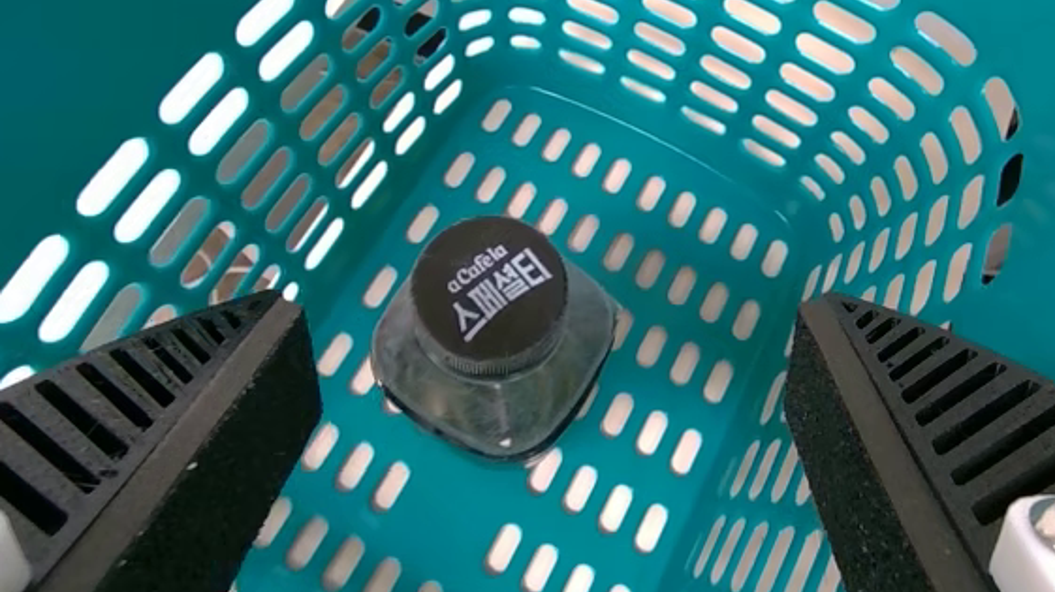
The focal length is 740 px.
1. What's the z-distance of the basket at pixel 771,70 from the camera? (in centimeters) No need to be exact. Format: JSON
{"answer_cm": 32}
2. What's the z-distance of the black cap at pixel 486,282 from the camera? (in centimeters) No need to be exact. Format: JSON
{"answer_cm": 18}
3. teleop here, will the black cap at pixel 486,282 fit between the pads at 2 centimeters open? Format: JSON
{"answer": false}
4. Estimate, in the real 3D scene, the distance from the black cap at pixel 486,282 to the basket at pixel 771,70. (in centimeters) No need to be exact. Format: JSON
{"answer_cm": 19}
